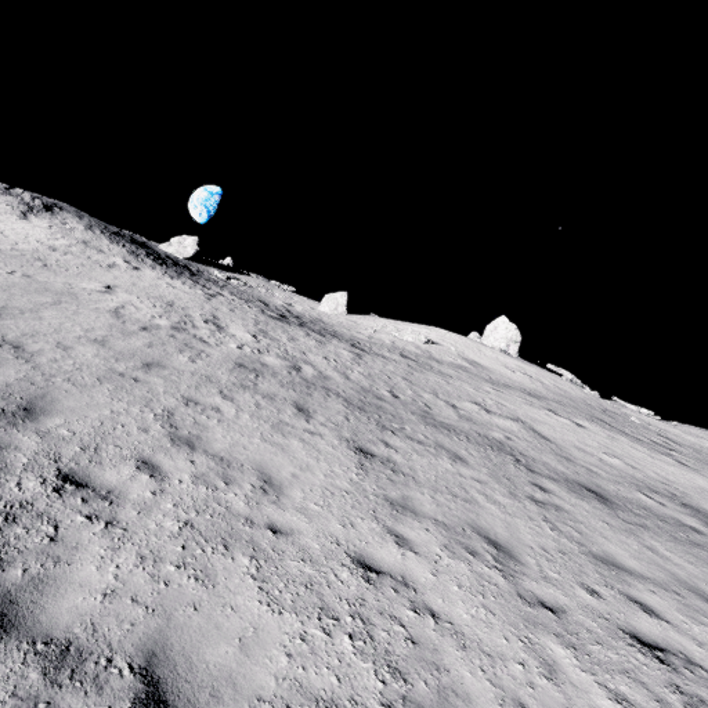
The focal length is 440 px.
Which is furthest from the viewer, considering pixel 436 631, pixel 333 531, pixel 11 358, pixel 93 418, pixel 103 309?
pixel 103 309

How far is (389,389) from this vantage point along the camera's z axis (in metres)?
16.9

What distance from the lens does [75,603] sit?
13.3 ft

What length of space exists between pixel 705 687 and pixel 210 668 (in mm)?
6204

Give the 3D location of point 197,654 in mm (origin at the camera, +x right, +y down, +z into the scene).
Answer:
(-1425, 2743, 3908)

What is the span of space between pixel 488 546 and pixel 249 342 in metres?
12.7

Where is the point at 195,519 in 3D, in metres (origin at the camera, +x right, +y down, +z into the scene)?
(-2.12, 2.23, 5.84)

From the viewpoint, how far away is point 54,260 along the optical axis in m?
21.6

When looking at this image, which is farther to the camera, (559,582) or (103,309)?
(103,309)

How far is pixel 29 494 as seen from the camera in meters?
5.34

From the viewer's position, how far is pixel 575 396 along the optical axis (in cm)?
3057

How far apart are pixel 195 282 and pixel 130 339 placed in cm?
1806

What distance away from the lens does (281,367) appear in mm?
15362

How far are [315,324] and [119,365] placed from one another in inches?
838

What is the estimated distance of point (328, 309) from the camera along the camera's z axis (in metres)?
43.0

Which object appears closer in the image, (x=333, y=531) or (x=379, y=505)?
(x=333, y=531)

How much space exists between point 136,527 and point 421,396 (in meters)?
13.2

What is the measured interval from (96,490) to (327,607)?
3.41 metres

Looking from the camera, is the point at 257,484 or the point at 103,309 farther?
the point at 103,309

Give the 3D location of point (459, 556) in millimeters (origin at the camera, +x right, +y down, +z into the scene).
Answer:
(1684, 3243, 6878)

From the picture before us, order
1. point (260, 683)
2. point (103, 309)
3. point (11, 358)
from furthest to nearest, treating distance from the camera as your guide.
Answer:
point (103, 309) > point (11, 358) > point (260, 683)

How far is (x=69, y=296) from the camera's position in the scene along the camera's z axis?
15.9 m

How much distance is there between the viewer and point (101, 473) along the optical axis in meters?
6.21
